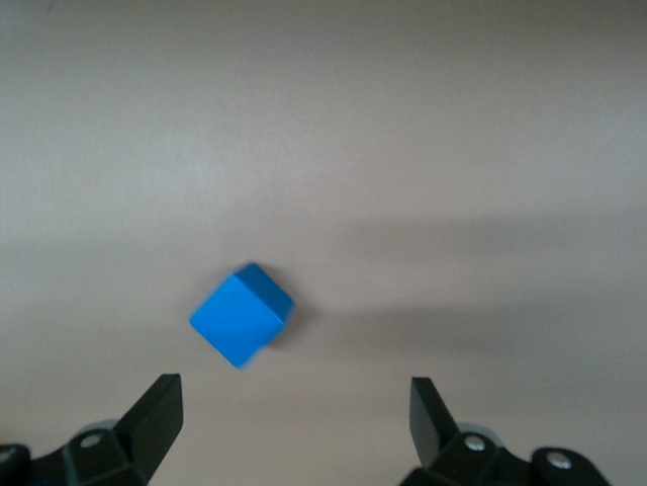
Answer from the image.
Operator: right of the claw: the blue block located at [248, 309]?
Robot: no
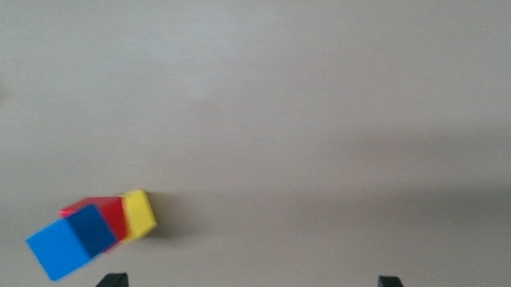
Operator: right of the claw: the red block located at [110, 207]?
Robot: no
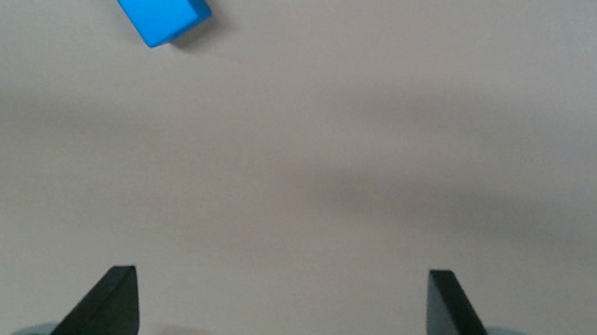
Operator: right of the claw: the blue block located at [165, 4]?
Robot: no
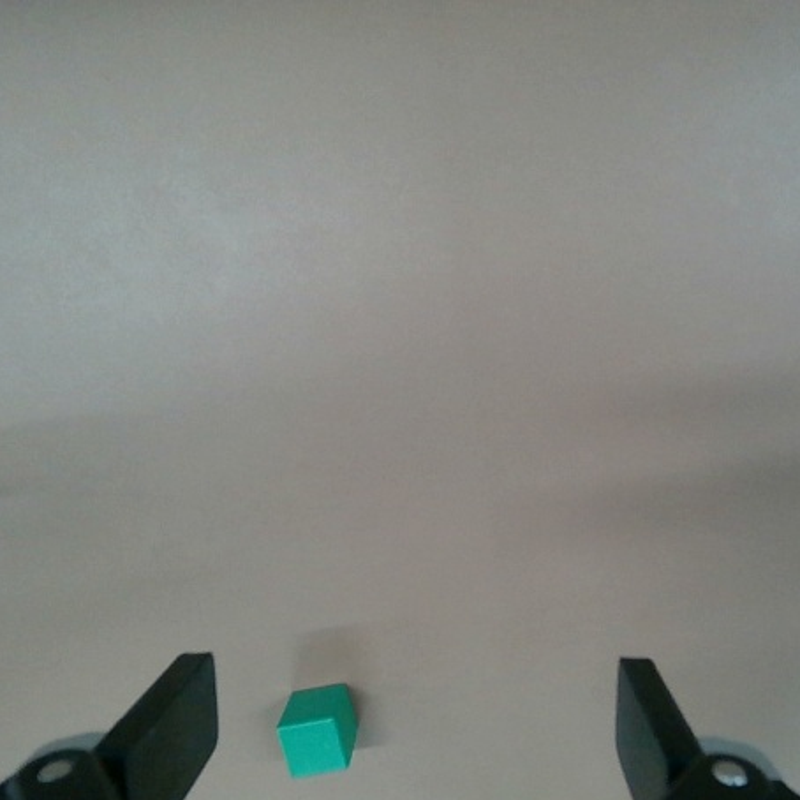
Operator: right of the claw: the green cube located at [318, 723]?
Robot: no
